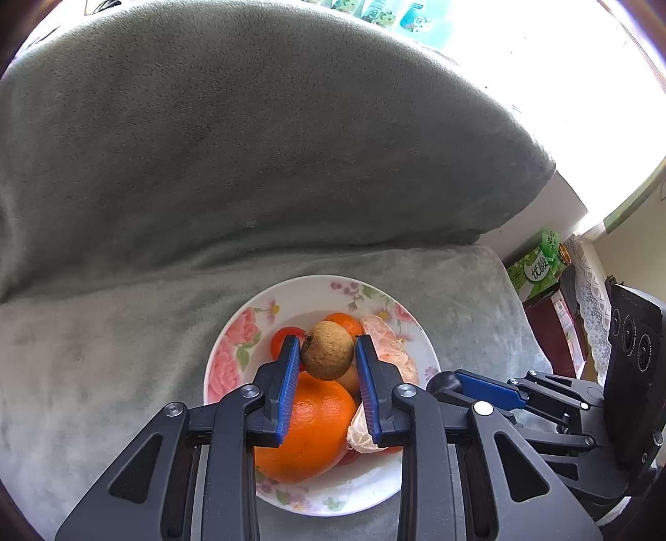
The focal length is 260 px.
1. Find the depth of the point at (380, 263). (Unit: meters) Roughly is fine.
~0.26 m
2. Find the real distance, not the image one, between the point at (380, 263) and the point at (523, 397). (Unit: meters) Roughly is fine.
~0.19 m
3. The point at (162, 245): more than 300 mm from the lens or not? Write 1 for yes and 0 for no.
0
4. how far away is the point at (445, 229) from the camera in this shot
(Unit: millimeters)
~300 mm
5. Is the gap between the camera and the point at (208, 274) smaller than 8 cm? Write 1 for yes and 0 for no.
0
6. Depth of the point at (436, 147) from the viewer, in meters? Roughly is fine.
~0.18 m
